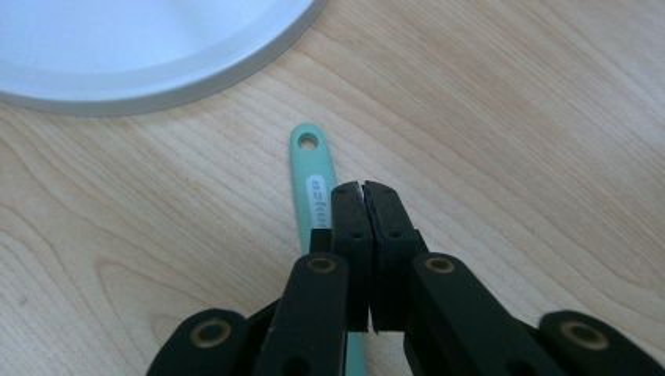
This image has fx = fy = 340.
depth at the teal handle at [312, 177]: 5 inches
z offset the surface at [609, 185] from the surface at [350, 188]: 2 inches
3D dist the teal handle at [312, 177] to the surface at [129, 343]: 3 inches
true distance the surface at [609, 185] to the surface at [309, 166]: 5 inches
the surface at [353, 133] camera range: 6 inches
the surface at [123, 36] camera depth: 5 inches
